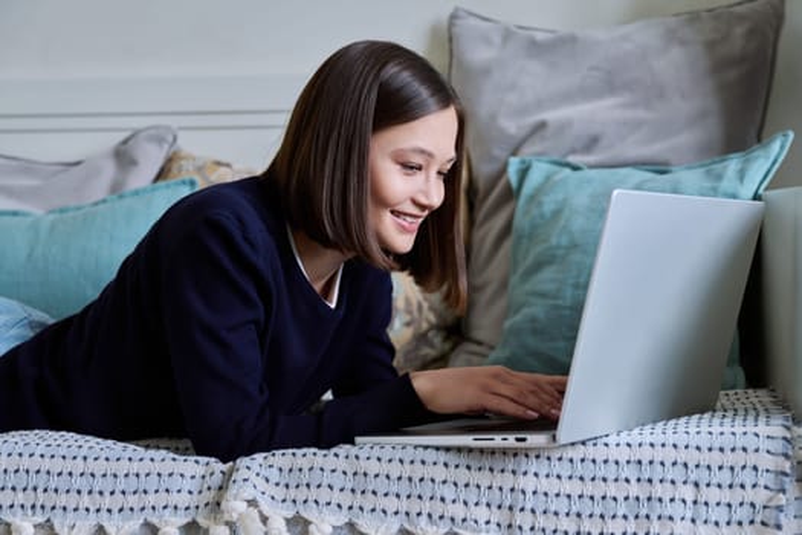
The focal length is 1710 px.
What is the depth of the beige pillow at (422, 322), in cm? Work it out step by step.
Edges: (403, 271), (403, 372)
Real size ≈ 14.7 cm
Apparent size = 372 − 271 = 101 px
Depth = focal length × real size / apparent size = 1710 × 14.7 / 101 = 248.9 cm
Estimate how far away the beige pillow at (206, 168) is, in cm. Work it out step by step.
Edges: (164, 163), (253, 175)
Real size ≈ 14.1 cm
Apparent size = √((253 − 164)² + (175 − 163)²) = 90 px
Depth = focal length × real size / apparent size = 1710 × 14.1 / 90 = 267.9 cm
